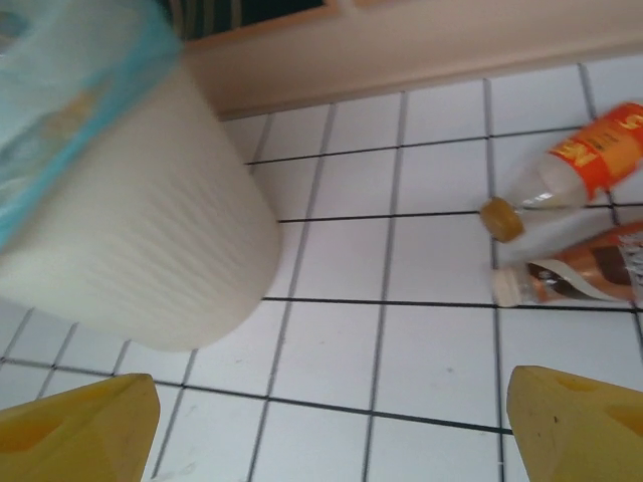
how far apart the orange bottle at (588, 160) and the spot at pixel (294, 73)
(Unit: inches) Just the number.
15.9

How far does the orange bottle at (588, 160) lie from the point of view of this shot, in inches? Just the number.
12.6

Of the two, the spot at pixel (370, 459) and the spot at pixel (294, 73), which is closest to the camera?
spot at pixel (370, 459)

distance camera the spot at pixel (390, 90)
(Unit: inches) Just the number.
21.2

Distance from the spot at pixel (377, 145) to the spot at pixel (370, 459), in inches? Just the number.
13.5

Distance of the spot at pixel (424, 380) from the lens, in inches? Just the number.
13.1

